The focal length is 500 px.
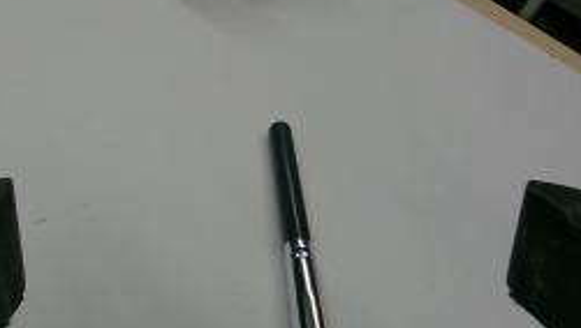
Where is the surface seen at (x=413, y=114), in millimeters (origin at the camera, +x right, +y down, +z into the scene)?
(73, -30, 320)

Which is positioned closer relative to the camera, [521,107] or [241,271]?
[241,271]

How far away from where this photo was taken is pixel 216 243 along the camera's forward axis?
21.3 cm

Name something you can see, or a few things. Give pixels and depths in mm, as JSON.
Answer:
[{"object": "brush", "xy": [302, 276], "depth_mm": 207}]

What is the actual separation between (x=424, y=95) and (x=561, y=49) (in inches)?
8.27

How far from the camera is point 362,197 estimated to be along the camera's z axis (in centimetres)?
25.9

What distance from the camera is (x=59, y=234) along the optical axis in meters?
0.19

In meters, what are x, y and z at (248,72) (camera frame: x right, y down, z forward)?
(-0.025, -0.054, 0.297)

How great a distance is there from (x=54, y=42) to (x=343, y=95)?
0.17 metres

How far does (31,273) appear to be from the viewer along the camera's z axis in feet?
0.58

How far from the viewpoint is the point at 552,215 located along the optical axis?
0.09 metres

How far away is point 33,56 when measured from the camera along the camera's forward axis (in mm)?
250

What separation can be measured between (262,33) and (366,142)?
0.10m

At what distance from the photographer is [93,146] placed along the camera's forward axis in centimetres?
22.5

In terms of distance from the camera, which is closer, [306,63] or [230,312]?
[230,312]

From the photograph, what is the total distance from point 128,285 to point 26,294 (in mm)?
37

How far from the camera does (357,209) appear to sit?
0.25 meters
